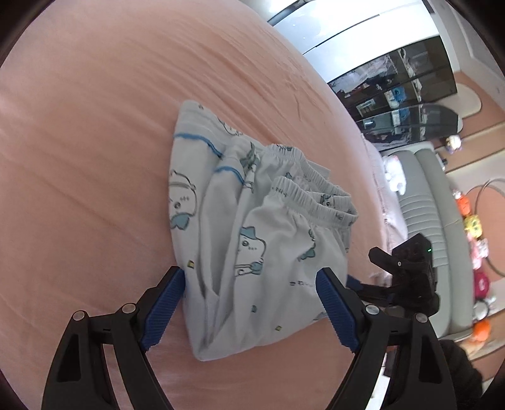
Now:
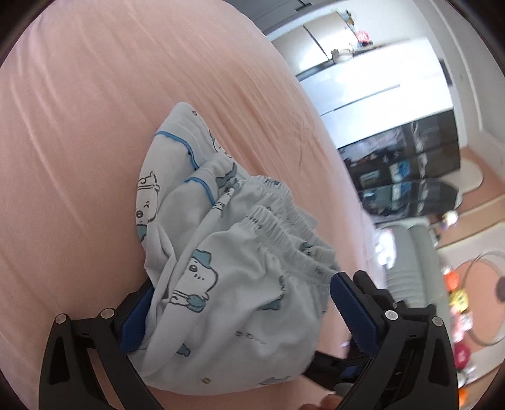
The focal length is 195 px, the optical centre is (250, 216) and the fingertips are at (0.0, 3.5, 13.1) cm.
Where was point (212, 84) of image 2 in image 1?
[200, 65]
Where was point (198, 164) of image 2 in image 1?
[220, 151]
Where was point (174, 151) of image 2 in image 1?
[197, 149]
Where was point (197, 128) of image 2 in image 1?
[208, 120]
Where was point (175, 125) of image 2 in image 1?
[188, 124]
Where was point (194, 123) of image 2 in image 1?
[204, 116]
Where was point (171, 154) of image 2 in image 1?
[195, 153]
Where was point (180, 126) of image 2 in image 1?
[193, 124]
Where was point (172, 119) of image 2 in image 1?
[183, 119]
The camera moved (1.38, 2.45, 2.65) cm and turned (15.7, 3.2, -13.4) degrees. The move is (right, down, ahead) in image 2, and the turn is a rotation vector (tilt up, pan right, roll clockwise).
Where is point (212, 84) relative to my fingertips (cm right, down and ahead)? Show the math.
Match in image 1: (200, 65)
Lens distortion: too large to triangulate
Estimated depth ≈ 22.6 cm
Right of the camera ≈ -5.3 cm
Down from the camera ≈ -18.6 cm
From the fingertips = (right, down, depth) - fingertips = (-5.3, -18.6, 22.6) - (0.0, 3.5, 13.1) = (-5.3, -22.1, 9.5) cm
Between the fingers? no
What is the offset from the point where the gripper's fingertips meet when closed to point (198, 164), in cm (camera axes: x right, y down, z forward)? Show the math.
Match in image 1: (220, 151)
Lens distortion: small
Without the rotation = (220, 151) rotated by (-15.7, -3.2, 13.4) degrees = (220, 200)
Shift in y = 200 - 164 = 36 px
Pixels from centre = 200 - 216 = -16 px
Depth = (focal length · move down - pixels from centre · move ahead) / shift = (195 · 2.45 - (-16) · 2.65) / 36 = (477.75 - (-42.4)) / 36 = 520.15 / 36 = 14.4 cm
Right of the camera ≈ -4.0 cm
Down from the camera ≈ -4.0 cm
From the fingertips = (right, down, depth) - fingertips = (-4.0, -4.0, 14.4) - (0.0, 3.5, 13.1) = (-4.0, -7.5, 1.3) cm
Between the fingers? no
